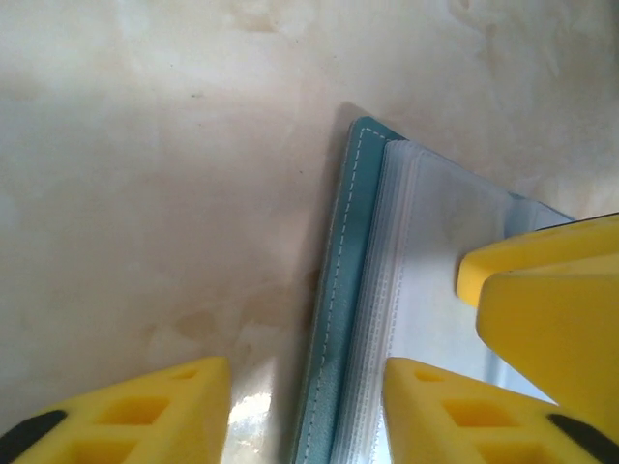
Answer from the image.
**Which sits closer to the camera, the point at column 592, row 147 or the point at column 398, row 146, in this frame?**
The point at column 398, row 146.

**Which sits closer to the camera, the point at column 463, row 149 or the point at column 256, row 31, in this frame?**
The point at column 256, row 31.

**Which sits closer to the camera, the point at column 556, row 67 or the point at column 104, row 94, in this frame?**
The point at column 104, row 94.

